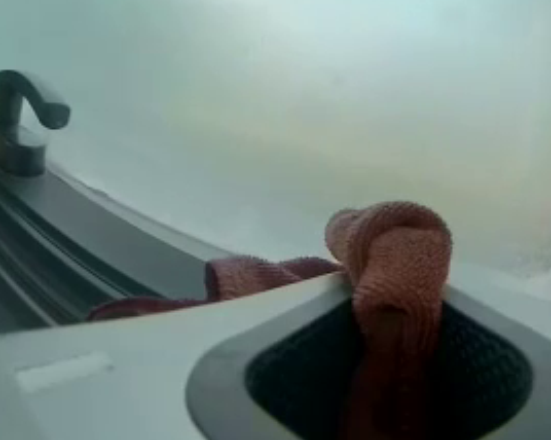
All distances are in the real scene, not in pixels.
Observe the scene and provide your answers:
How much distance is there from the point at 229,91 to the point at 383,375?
0.466 ft

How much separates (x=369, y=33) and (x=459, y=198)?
0.090m

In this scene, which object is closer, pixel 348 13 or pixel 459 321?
pixel 459 321

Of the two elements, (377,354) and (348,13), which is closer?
(377,354)

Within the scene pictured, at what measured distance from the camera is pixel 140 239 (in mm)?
175

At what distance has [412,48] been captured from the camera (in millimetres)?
116

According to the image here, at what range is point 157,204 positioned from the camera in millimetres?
192

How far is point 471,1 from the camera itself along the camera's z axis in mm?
98

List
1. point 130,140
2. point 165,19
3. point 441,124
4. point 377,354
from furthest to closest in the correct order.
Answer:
1. point 130,140
2. point 165,19
3. point 441,124
4. point 377,354

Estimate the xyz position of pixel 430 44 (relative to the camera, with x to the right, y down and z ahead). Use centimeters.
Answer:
(6.6, -7.8, 11.2)

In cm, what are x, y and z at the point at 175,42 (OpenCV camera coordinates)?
(-6.3, -9.5, 16.8)

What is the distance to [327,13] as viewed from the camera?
12.9 centimetres

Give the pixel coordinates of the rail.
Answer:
(52, 202)

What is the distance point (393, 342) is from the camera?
8.4 centimetres

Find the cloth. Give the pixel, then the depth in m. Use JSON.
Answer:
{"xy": [393, 264], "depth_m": 0.086}

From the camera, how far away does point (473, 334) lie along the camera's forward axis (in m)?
0.068

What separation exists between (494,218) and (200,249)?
0.477 feet

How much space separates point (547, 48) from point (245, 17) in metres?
0.156

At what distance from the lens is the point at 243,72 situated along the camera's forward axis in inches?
6.04
